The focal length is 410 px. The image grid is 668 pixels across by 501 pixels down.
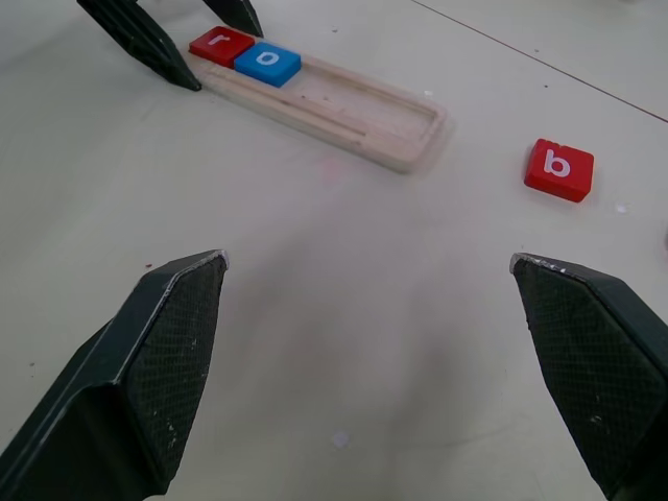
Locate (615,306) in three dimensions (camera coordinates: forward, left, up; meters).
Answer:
(0.067, -0.047, -0.009)

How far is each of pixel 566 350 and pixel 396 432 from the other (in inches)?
3.09

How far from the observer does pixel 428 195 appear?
7.98 inches

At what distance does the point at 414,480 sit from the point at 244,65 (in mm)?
233

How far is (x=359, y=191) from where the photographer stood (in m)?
0.202

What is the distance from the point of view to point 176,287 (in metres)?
0.073

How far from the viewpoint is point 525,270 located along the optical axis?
0.318 ft

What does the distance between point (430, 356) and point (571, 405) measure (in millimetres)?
75

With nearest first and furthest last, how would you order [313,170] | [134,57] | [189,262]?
[189,262]
[313,170]
[134,57]

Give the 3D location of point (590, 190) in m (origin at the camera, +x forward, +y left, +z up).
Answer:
(0.201, -0.129, 0.030)

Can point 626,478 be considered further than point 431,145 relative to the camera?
No

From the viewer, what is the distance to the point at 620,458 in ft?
0.210

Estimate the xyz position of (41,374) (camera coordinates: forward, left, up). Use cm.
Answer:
(14.0, 9.9, -4.3)

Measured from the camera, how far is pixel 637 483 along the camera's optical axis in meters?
0.062

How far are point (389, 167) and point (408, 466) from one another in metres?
0.138

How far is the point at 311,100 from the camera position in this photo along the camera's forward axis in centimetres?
23.9

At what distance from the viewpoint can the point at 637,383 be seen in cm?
6.0

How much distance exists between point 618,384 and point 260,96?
0.736ft

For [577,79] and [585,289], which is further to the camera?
[577,79]

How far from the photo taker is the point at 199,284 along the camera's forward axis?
8.4 cm

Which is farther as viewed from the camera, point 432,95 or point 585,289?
point 432,95

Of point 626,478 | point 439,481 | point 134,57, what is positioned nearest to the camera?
point 626,478

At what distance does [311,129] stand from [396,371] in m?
0.138
